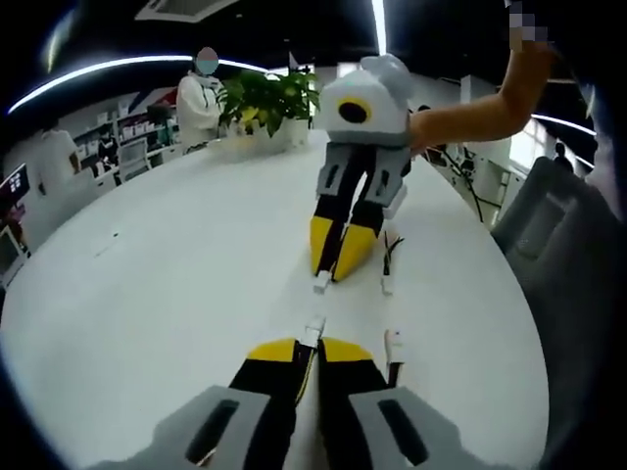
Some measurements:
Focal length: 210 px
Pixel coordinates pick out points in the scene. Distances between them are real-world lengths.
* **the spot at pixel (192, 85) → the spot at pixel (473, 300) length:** 170 cm
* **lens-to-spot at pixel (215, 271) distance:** 18 cm
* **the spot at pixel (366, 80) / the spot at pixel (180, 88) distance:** 156 cm
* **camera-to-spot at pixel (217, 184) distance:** 41 cm
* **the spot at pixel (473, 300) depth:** 15 cm
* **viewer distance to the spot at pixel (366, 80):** 12 cm
